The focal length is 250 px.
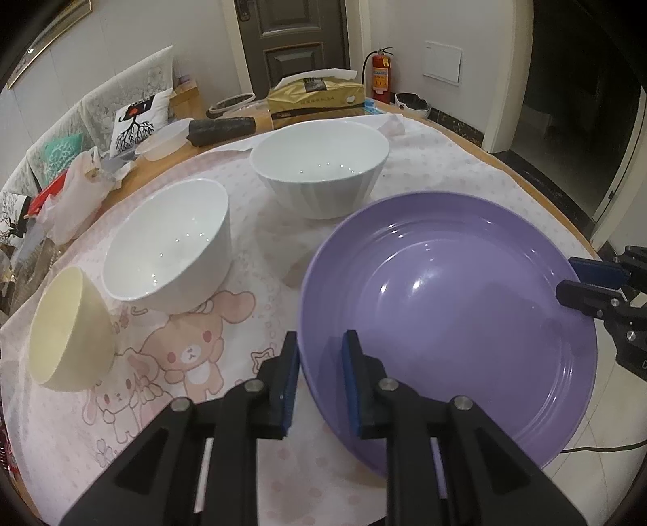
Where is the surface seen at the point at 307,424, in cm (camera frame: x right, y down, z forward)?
(-0.8, 8.8, 12.6)

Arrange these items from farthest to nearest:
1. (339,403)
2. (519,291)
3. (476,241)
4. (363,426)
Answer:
(476,241)
(519,291)
(339,403)
(363,426)

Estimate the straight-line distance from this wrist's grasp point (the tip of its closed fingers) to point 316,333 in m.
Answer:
0.010

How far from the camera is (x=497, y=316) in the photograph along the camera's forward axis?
13.7 centimetres

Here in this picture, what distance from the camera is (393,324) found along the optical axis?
0.483 feet

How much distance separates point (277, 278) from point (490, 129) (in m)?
1.604

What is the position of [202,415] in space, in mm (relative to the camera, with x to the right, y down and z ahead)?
(-39, 47, 65)

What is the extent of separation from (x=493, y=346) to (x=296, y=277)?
15.0 cm

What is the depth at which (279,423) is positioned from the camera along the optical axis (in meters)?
0.064

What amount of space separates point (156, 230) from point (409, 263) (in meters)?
0.214

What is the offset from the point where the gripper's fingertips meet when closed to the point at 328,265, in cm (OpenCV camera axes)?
(0.4, -4.0, 1.3)

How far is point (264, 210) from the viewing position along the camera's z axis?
23.1 centimetres

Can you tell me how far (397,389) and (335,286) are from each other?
81 mm

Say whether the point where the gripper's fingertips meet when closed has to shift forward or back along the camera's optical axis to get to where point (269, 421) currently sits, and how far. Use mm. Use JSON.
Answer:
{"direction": "back", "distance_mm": 65}

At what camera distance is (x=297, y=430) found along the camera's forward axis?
12.4 centimetres

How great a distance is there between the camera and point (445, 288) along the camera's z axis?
155 millimetres

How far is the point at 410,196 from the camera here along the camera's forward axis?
6.52 inches

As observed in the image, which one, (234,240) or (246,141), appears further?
(246,141)

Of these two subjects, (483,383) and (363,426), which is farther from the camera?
(483,383)

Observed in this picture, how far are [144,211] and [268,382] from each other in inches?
7.64

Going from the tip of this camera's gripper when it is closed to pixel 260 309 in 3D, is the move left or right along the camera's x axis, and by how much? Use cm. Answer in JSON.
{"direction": "left", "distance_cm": 4.3}

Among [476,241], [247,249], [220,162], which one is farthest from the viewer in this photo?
[220,162]

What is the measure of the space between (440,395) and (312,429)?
7.7 centimetres

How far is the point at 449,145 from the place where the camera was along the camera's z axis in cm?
28.7

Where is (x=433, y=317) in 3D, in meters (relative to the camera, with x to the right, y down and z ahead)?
(0.072, 0.028, 0.147)

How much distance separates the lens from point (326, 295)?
5.48 inches
